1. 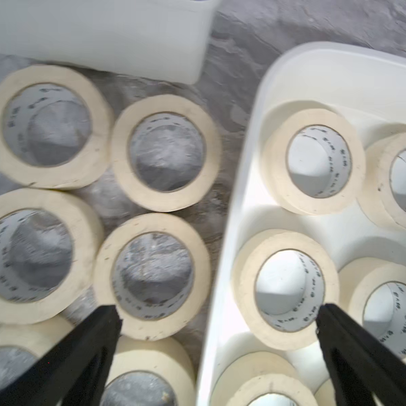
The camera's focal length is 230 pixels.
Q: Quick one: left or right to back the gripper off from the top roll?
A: left
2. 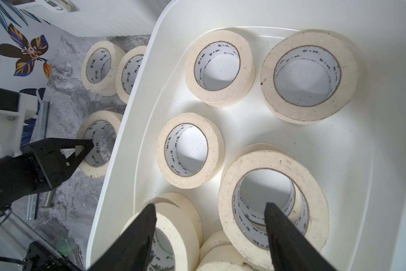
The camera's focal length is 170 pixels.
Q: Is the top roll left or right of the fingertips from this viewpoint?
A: left
